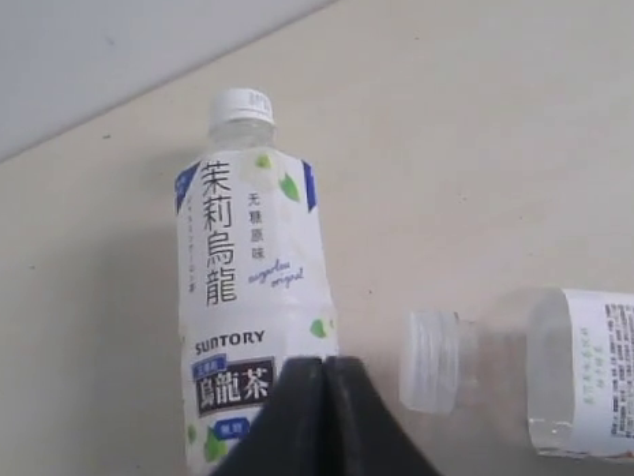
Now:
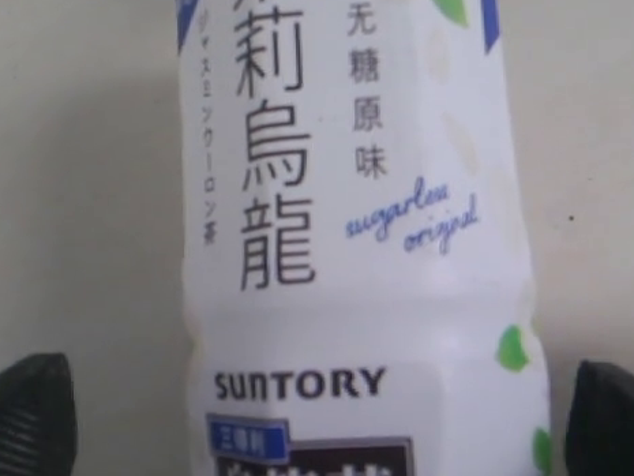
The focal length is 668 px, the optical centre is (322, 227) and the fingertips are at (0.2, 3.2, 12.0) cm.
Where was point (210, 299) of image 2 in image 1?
[192, 314]
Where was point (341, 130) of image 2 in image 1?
[246, 241]
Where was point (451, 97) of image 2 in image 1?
[291, 229]
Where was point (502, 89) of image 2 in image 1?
[317, 227]
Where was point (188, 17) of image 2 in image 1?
[181, 199]
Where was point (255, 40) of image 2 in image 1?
[211, 208]
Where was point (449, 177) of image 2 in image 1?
[290, 260]
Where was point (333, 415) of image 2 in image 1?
[244, 350]
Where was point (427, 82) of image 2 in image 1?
[281, 223]
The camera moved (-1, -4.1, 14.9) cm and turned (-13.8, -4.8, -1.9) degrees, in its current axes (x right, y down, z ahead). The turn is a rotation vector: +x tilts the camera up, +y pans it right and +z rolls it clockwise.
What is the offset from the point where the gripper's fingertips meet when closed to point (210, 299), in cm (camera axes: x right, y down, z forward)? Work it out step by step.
Same point in image 1: (192, 314)
Lens distortion: small
Corrected for the turn = (192, 314) rotated by (13.8, 4.8, 1.9) degrees = (250, 149)
Parallax in y = 149 - 299 = -150 px
Pixels from centre = 149 - 227 = -78 px
Depth = (focal length × move down - pixels from centre × move ahead) / parallax = (668 × (-4.1) - (-78) × 14.9) / (-150) = (-2738.8 - (-1162.2)) / (-150) = -1576.6 / (-150) = 10.5 cm
Right of the camera = (x - centre x) × depth / focal length = (210 - 322) × 10.5 / 668 = -1.8 cm
Down from the camera = (y - centre y) × depth / focal length = (299 - 227) × 10.5 / 668 = 1.1 cm
Offset = (right, down, depth) - fingertips = (-1.8, 1.1, 10.5) - (0.2, 3.2, 12.0) = (-2.0, -2.1, -1.5) cm
Between the fingers? no
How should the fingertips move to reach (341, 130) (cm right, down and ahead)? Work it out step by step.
Same point in image 1: (246, 241)
Lens distortion: too large to triangulate
Depth ≈ 10.1 cm
Right of the camera = (x - centre x) × depth / focal length = (341 - 322) × 10.1 / 668 = 0.3 cm
Down from the camera = (y - centre y) × depth / focal length = (130 - 227) × 10.1 / 668 = -1.5 cm
Offset = (right, down, depth) - fingertips = (0.3, -1.5, 10.1) - (0.2, 3.2, 12.0) = (0.1, -4.7, -1.9) cm
Between the fingers? no
